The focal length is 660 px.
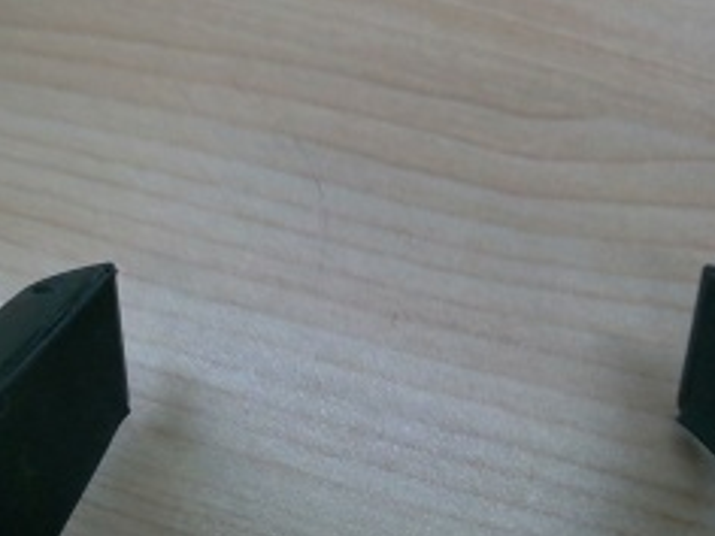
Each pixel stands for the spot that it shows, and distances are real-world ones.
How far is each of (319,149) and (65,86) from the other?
59mm

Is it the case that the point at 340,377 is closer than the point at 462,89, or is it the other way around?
the point at 340,377

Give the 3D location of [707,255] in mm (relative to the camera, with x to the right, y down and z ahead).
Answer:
(64, -2, 122)

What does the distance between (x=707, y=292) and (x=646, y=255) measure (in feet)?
0.128

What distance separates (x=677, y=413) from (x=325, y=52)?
0.100 m

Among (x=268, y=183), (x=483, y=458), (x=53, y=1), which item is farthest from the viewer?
(x=53, y=1)

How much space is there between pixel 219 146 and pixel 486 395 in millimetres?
71

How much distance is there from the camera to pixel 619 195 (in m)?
0.128

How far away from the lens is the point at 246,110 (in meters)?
0.138

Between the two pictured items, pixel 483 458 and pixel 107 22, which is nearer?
pixel 483 458

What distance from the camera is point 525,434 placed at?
0.109 m

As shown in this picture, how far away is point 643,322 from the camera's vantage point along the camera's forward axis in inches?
4.59

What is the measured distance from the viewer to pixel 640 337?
11.6cm

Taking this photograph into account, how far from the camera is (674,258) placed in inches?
4.80

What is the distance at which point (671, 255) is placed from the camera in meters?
0.122

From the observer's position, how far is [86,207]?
128mm

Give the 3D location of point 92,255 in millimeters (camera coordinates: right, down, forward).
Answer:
(-50, -2, 124)

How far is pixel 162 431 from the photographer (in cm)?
10.9

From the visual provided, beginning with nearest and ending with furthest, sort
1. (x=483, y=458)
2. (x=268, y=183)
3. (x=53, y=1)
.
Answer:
(x=483, y=458), (x=268, y=183), (x=53, y=1)

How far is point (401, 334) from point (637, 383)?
0.040 m

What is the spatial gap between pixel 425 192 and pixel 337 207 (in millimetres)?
17

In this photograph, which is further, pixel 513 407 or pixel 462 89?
pixel 462 89

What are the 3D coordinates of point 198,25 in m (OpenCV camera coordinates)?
(-0.037, -0.056, 0.149)
